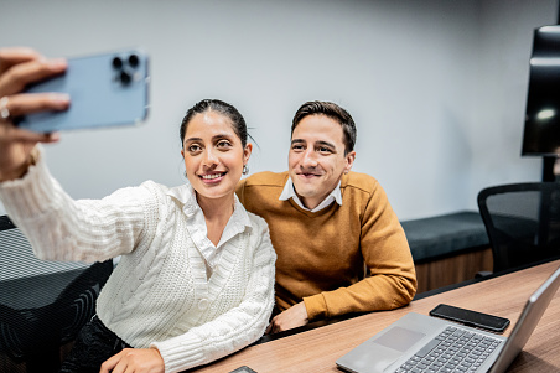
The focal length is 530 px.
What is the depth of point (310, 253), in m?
1.462
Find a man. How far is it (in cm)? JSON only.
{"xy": [328, 226], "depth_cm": 145.6}
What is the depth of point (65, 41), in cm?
181.4
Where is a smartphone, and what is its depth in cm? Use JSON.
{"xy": [96, 93], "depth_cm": 61.5}
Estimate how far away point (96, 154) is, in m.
1.917
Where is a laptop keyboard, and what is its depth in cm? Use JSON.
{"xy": [446, 362], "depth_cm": 95.5}
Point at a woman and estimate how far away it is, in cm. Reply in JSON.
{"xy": [144, 224], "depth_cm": 110.5}
